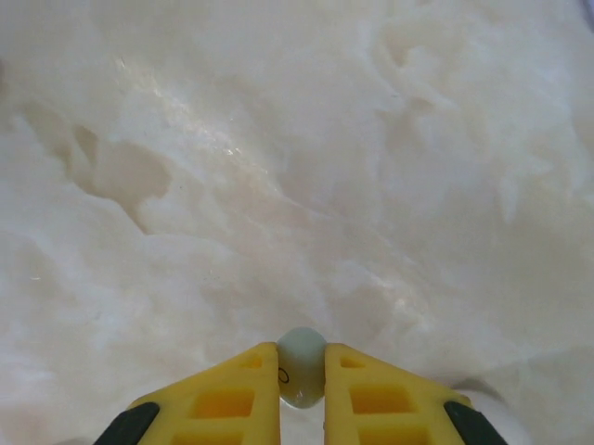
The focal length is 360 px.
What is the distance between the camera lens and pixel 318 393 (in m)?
0.086

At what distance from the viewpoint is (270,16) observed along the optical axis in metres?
0.125

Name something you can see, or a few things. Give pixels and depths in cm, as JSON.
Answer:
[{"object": "table", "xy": [278, 167], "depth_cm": 13.3}, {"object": "pale green earbud", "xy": [301, 369], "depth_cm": 8.5}]

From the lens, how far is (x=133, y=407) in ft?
0.206

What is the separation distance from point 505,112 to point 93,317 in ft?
0.572

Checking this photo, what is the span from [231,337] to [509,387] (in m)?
0.113

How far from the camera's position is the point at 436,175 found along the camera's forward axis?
0.435 ft

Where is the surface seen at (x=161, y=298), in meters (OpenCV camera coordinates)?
(-0.053, 0.030, 0.141)

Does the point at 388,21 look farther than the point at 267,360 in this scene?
Yes

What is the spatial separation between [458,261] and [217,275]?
0.092 m

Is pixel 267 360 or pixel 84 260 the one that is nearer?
pixel 267 360

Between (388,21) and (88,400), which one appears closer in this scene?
(388,21)

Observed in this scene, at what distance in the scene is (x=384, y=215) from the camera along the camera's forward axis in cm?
13.5

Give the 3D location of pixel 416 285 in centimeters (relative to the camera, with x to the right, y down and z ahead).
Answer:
(4.5, 2.4, 13.9)

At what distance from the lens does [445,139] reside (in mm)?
131

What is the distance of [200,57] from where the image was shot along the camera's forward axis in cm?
12.7

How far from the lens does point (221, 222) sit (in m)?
0.136

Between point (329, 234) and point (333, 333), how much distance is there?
0.040 metres
